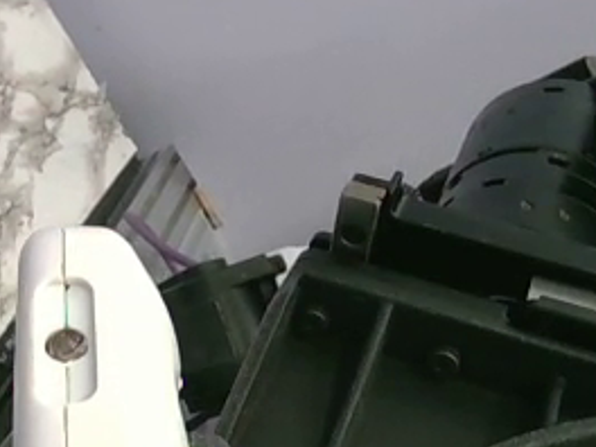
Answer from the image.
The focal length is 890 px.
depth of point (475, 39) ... 75 cm
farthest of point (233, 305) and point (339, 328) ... Point (233, 305)
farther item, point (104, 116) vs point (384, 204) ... Point (104, 116)
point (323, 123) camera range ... 79 cm
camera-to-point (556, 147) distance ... 26 cm
